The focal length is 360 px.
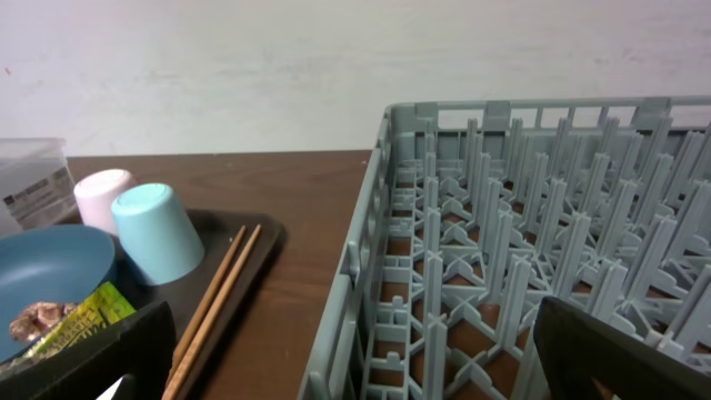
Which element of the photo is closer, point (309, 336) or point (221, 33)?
point (309, 336)

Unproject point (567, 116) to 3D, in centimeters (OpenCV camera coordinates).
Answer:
(29.9, -11.4, 49.7)

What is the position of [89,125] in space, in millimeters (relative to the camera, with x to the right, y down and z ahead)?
(-486, -136, 660)

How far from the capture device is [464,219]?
40.8 centimetres

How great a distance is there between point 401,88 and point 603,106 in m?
0.268

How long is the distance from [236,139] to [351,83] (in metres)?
0.233

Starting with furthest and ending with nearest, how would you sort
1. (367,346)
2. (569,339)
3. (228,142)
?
(228,142) → (367,346) → (569,339)

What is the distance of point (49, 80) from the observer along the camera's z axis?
24.54 inches

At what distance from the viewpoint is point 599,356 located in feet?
0.232

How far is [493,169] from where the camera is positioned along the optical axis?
0.494 m

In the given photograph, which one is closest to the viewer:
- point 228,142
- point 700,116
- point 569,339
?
point 569,339

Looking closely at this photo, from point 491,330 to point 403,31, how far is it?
419mm

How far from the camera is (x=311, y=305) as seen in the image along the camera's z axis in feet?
1.069

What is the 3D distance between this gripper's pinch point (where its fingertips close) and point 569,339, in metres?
0.051

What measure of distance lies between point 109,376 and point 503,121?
0.496m

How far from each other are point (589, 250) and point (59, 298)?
50.9 cm

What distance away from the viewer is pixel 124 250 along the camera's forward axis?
350 mm

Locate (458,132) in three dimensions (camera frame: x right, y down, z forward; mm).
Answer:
(146, -91, 496)

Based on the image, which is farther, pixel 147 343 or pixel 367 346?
pixel 367 346

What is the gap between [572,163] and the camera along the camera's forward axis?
41.5 centimetres

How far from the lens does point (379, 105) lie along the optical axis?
57.5 centimetres

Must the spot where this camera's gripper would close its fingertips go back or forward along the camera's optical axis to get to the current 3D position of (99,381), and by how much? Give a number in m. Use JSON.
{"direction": "back", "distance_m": 0.026}

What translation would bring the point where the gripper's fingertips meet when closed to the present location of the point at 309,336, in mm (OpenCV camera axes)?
(-35, 79, 202)

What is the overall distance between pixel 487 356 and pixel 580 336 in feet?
0.672

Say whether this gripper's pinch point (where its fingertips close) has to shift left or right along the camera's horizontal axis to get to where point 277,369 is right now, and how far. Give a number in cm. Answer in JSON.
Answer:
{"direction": "left", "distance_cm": 5.7}

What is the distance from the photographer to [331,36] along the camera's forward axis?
1.748 ft

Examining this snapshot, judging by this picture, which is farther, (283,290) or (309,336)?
(283,290)
